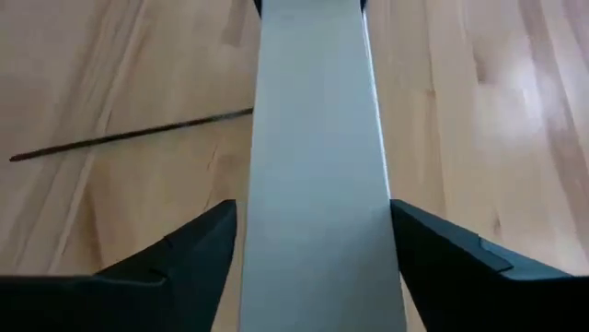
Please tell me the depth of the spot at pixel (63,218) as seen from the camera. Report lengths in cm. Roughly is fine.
20 centimeters.
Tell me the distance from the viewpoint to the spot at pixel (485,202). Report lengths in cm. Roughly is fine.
24 centimeters.
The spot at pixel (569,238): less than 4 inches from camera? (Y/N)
N.
